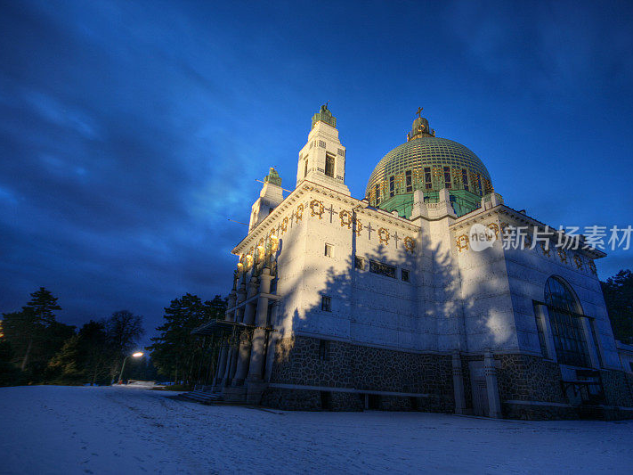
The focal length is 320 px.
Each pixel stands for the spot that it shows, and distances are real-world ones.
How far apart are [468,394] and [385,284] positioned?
812 cm

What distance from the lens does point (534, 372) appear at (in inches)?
726

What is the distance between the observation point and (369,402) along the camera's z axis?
19.6m

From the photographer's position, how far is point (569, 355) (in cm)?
2191

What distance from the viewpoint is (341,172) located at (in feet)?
76.1

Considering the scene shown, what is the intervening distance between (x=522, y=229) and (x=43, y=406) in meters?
26.9

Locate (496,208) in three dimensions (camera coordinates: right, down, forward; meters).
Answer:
(11.77, -1.88, 21.47)

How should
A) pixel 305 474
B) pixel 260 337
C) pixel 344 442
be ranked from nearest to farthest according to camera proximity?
pixel 305 474, pixel 344 442, pixel 260 337

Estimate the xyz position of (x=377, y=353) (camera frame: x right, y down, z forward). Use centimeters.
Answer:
(371, 712, 2003)

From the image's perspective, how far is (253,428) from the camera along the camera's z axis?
8.90 meters

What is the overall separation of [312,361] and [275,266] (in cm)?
741

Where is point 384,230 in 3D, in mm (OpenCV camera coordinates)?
(4894, -526, 23642)

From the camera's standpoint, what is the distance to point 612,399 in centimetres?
2267

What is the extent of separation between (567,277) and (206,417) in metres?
26.5

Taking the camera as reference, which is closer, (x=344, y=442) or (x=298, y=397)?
(x=344, y=442)

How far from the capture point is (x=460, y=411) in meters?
18.8

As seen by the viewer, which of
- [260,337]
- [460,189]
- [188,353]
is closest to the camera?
[260,337]

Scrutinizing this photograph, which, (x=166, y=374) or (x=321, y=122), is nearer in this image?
(x=321, y=122)

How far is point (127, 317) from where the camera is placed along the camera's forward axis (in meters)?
54.0

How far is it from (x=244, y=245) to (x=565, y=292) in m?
25.8

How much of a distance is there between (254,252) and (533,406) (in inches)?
821

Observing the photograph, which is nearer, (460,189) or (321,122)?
(321,122)

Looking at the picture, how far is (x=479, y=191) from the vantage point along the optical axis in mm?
31752
